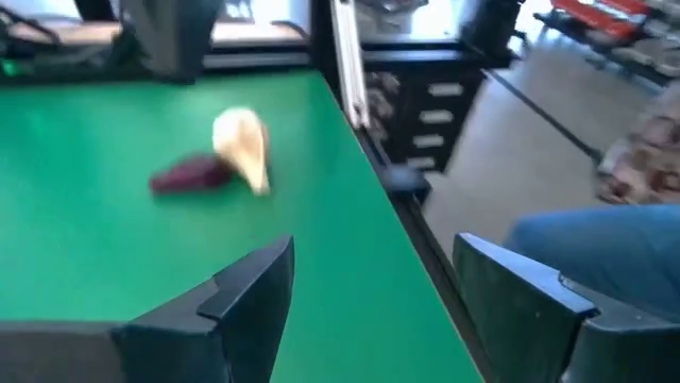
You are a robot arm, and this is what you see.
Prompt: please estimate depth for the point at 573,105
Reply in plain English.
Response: The point at 573,105 sits about 2.118 metres away.

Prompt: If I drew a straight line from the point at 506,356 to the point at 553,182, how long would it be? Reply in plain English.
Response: About 1.710 metres, straight-line.

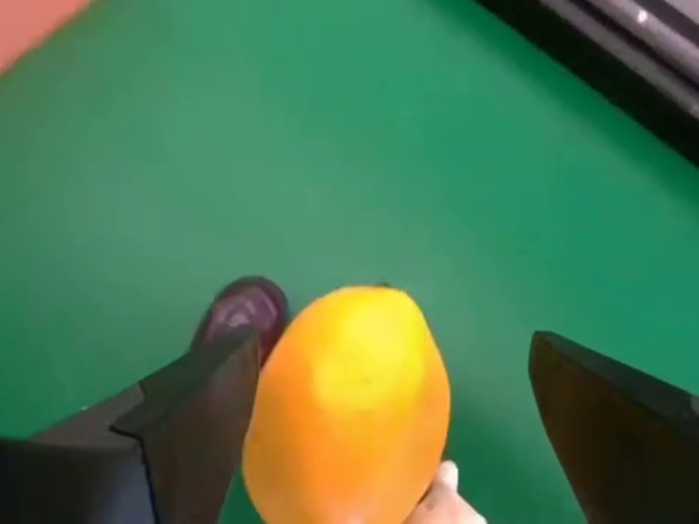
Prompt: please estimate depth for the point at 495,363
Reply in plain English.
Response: The point at 495,363 sits about 0.150 metres away.

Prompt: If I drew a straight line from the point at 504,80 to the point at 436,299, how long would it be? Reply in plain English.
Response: About 0.089 metres, straight-line.

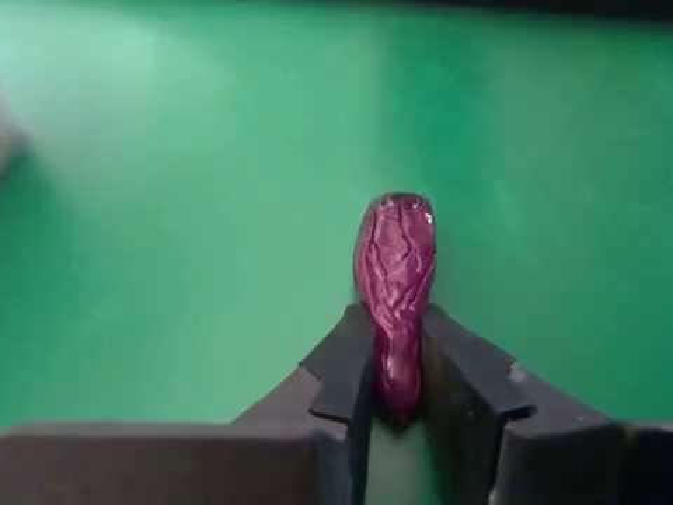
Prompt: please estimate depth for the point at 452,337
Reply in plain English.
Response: The point at 452,337 sits about 0.086 metres away.

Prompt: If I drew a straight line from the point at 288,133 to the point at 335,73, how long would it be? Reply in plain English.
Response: About 0.032 metres, straight-line.

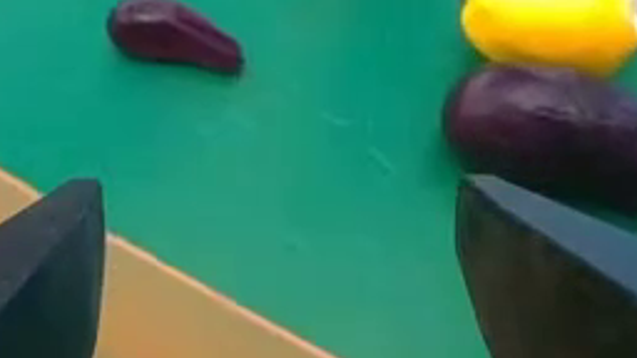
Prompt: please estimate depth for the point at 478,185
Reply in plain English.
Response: The point at 478,185 sits about 0.106 metres away.

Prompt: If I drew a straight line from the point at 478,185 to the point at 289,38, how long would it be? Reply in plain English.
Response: About 0.264 metres, straight-line.

